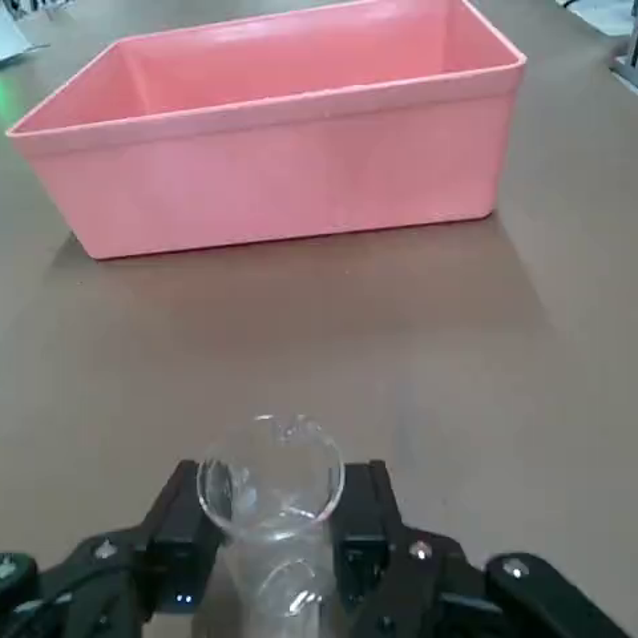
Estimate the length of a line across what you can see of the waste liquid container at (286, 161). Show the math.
Real size ≈ 30.4 cm
Edges: (21, 152), (515, 99)
Size in pixels = √((515 − 21)² + (152 − 99)²) = 497 px
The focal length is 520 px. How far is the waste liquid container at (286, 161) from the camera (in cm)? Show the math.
Distance from the camera = focal length × real size ÷ size in pixels = 520 × 30.4 ÷ 497 = 31.8 cm
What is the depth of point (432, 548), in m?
0.104
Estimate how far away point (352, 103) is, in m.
0.298
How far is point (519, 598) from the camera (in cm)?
8.7
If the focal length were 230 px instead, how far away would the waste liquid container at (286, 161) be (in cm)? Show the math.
Distance from the camera = focal length × real size ÷ size in pixels = 230 × 30.4 ÷ 497 = 14.1 cm
